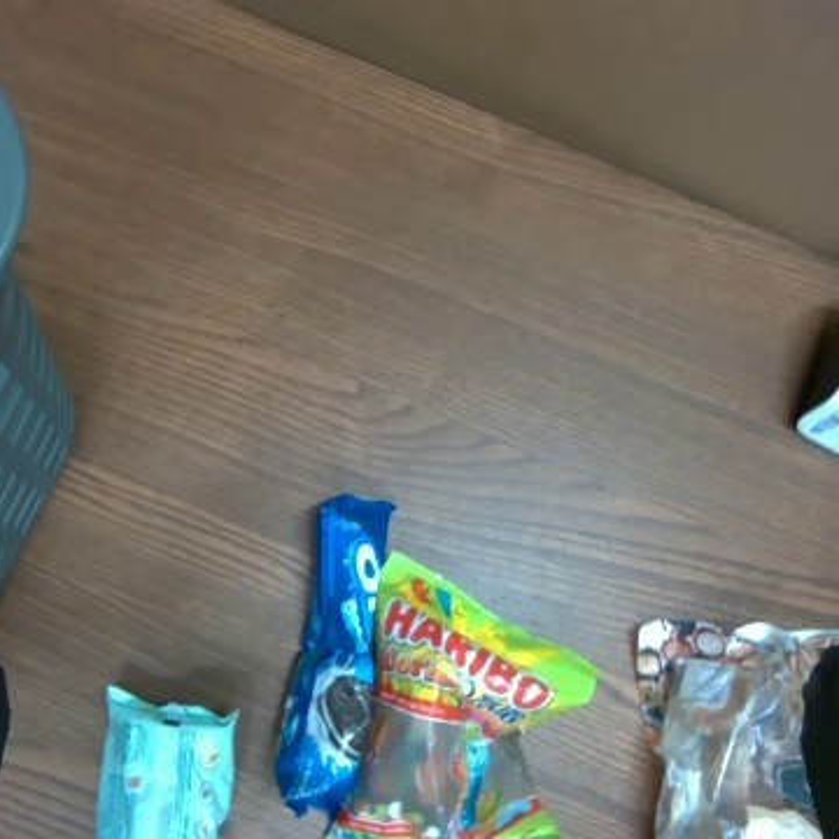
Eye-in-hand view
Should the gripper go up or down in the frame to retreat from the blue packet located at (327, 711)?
up

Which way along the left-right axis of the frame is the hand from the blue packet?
right

